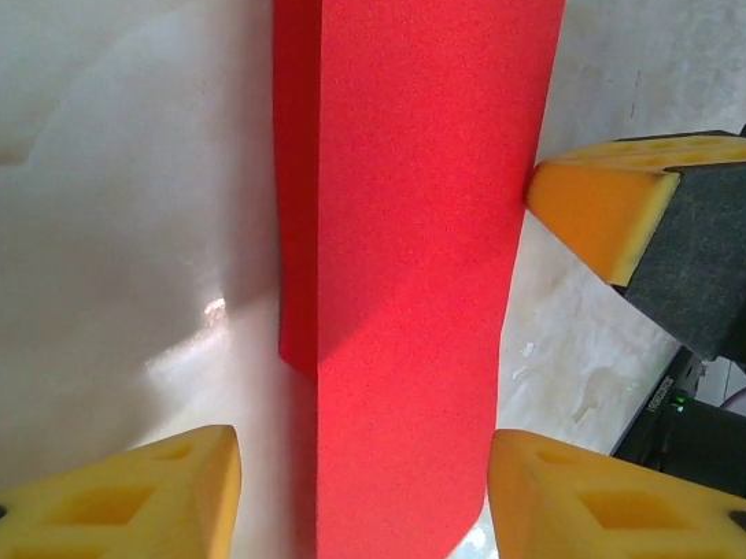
Measured sideways from the fingers, the position of the red sheet at pixel (416, 33) is 1 cm right.
Measured in the wrist cam image, the red sheet at pixel (416, 33)'s vertical distance from the end effector's aim line is 6 cm up.
For the fingertips to be even with the red sheet at pixel (416, 33), the arm must advance 5 cm.
